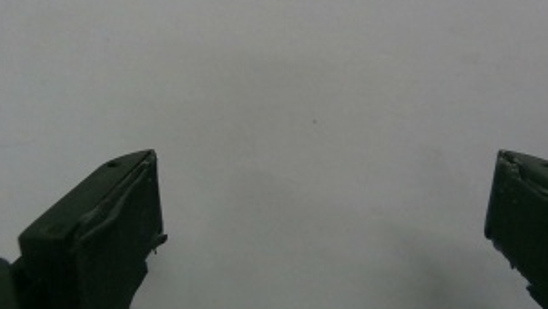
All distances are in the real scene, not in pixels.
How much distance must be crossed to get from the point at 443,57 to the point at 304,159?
0.243 ft

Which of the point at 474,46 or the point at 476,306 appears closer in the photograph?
the point at 476,306

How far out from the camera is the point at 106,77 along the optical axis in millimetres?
156

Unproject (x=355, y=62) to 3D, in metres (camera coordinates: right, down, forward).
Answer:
(0.033, -0.037, 0.157)

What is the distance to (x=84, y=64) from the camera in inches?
6.24

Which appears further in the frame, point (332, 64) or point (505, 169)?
point (332, 64)

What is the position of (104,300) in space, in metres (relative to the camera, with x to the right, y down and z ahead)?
(-0.030, 0.026, 0.071)

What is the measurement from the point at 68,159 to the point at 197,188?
0.154ft

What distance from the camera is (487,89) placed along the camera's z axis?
0.151 metres

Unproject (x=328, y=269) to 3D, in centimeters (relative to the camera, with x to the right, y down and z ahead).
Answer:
(1.7, 3.6, 12.2)

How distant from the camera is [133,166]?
0.085 metres

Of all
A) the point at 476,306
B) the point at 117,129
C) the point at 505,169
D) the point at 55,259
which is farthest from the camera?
the point at 117,129

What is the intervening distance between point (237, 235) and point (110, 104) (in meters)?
0.071

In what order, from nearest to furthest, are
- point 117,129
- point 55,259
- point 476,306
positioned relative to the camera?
point 55,259
point 476,306
point 117,129

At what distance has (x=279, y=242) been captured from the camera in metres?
0.126

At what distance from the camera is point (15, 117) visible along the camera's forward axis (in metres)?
0.148

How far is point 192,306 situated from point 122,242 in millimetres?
50

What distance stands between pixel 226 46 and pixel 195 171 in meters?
0.056

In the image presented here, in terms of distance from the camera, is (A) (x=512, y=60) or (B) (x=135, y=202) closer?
(B) (x=135, y=202)

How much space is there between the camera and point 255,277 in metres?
0.121

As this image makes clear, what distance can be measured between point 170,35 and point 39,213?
83 mm

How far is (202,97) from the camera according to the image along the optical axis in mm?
151

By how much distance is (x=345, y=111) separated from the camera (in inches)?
5.81
